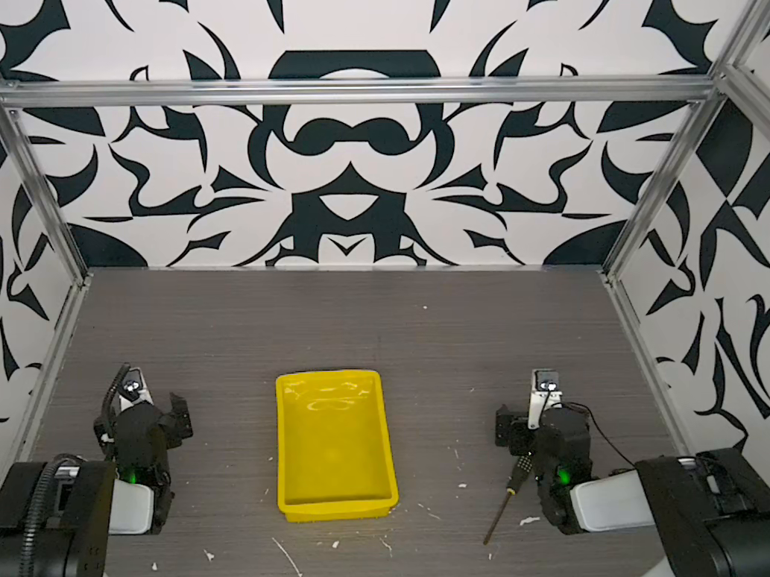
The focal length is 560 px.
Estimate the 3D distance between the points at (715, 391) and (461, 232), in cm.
54.7
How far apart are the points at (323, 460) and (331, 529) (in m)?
0.122
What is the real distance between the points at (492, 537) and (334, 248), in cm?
66.0
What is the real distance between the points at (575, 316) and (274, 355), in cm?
63.5
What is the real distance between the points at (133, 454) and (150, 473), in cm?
3.6
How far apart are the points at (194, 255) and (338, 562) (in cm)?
72.4
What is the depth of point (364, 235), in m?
1.220
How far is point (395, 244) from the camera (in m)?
1.241
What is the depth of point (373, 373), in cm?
97.6
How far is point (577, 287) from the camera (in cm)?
123.2
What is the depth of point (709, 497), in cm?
53.9
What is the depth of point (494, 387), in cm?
104.9
